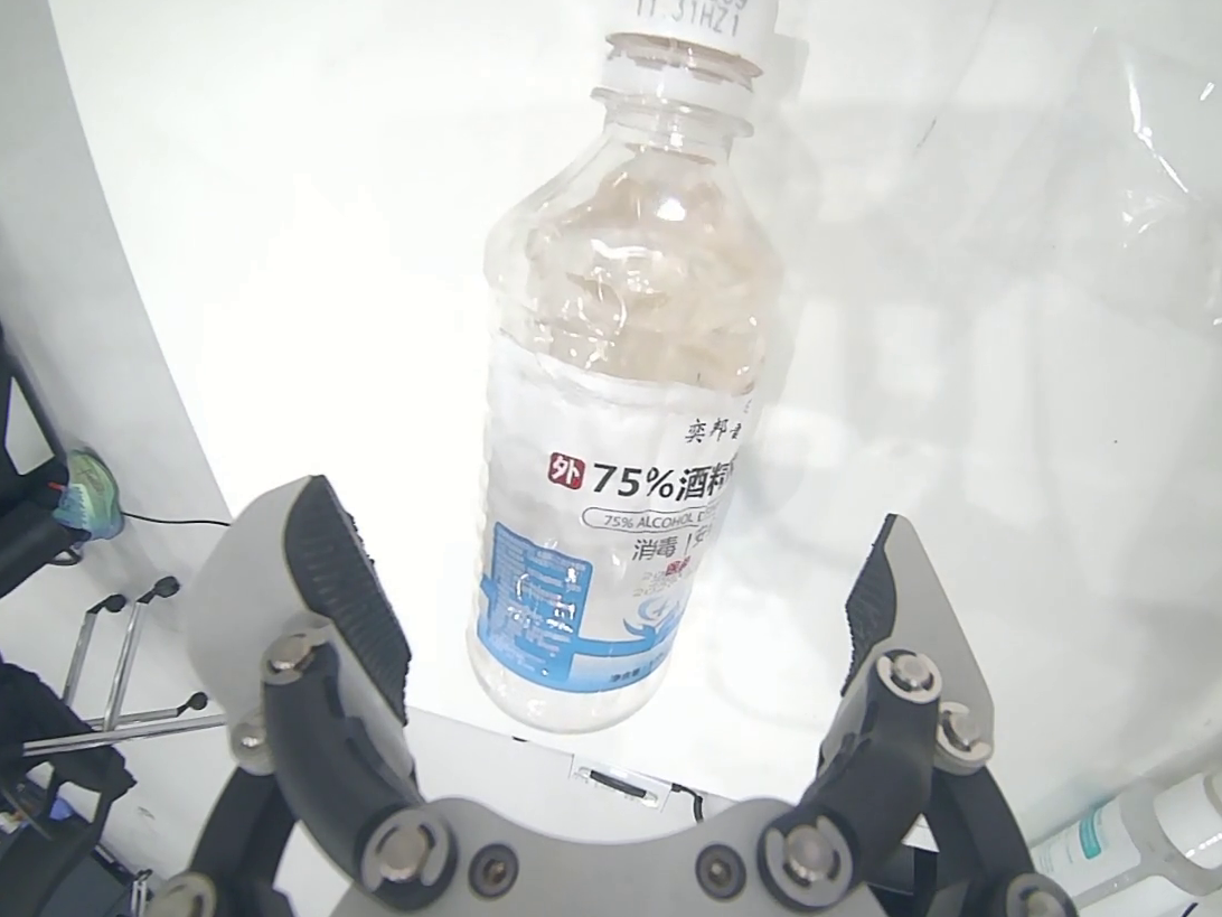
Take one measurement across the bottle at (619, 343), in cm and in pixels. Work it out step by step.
Actual size ≈ 5.7 cm
Edges: (494, 338), (765, 349)
Apparent size = √((765 − 494)² + (349 − 338)²) = 271 px
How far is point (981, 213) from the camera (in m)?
0.12
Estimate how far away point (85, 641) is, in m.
1.66
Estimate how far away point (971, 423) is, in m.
0.14
